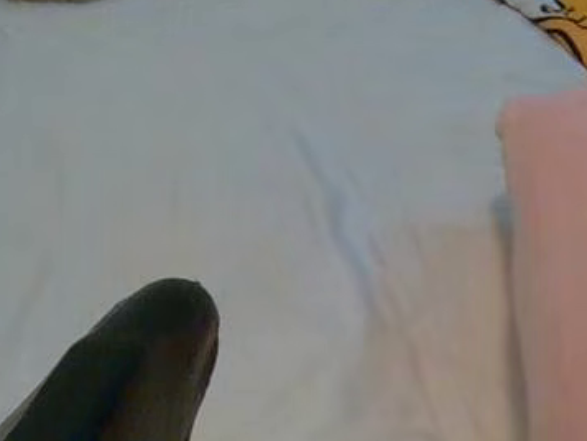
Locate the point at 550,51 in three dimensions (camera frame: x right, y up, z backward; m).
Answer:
(0.229, 0.151, -0.578)

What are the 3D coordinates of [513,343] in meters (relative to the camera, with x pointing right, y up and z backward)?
(0.111, -0.062, -0.324)

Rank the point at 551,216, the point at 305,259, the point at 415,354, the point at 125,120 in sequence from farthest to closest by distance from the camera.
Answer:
the point at 125,120 > the point at 305,259 > the point at 415,354 > the point at 551,216

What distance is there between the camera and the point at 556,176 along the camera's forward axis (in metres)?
0.29

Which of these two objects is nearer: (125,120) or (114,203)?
(114,203)

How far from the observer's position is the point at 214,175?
1.575ft

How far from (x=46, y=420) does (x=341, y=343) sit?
280 millimetres

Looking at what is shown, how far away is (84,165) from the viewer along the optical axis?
1.684ft

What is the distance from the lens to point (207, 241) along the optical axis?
0.42 m

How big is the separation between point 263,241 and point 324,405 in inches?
5.23

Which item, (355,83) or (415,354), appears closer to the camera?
(415,354)

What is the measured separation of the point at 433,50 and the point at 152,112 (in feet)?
0.84

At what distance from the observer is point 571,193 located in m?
0.27

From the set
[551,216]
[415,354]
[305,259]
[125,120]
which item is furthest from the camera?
[125,120]

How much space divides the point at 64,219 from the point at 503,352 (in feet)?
0.97

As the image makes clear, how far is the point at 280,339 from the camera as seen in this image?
34.6cm

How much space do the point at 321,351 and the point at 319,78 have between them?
31.4 centimetres

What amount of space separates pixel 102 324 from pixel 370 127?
0.44 meters

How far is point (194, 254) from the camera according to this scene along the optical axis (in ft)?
1.35

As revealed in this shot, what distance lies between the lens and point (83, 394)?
69mm

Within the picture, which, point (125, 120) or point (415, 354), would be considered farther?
point (125, 120)

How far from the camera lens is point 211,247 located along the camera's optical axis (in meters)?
0.41

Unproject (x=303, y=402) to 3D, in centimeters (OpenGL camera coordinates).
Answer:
(0.5, -8.6, -31.2)
